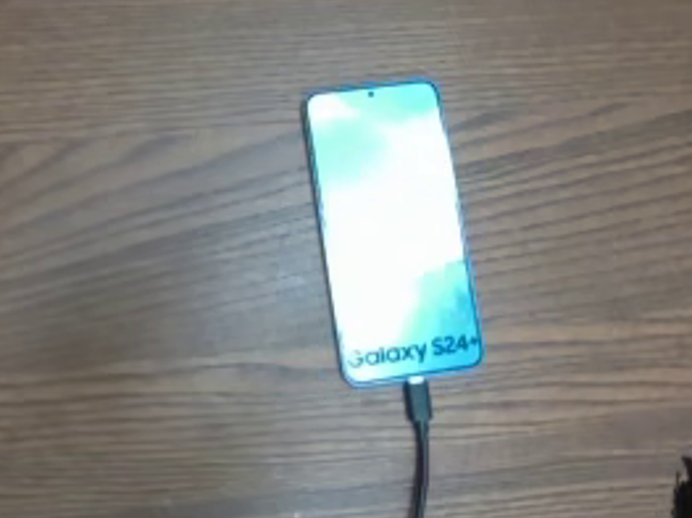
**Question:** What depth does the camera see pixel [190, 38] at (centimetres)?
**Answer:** 46.1 centimetres

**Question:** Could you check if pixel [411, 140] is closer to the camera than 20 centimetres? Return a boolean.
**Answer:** false

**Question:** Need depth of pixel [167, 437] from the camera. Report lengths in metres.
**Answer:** 0.439 metres

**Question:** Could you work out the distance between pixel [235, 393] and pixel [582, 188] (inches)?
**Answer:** 8.8 inches

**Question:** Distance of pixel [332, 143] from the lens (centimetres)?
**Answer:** 45.9 centimetres

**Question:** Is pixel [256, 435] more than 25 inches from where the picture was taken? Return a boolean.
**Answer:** false

